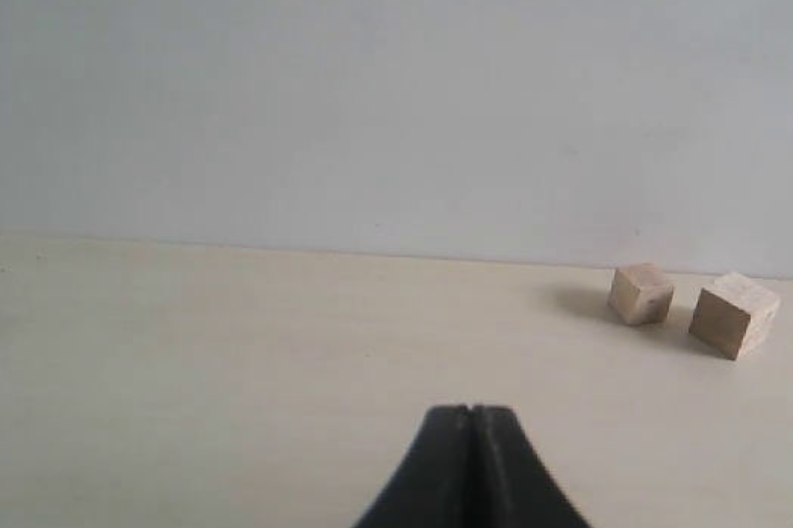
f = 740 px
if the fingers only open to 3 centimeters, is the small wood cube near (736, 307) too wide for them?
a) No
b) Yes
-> b)
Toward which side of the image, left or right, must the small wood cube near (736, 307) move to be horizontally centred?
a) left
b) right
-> a)
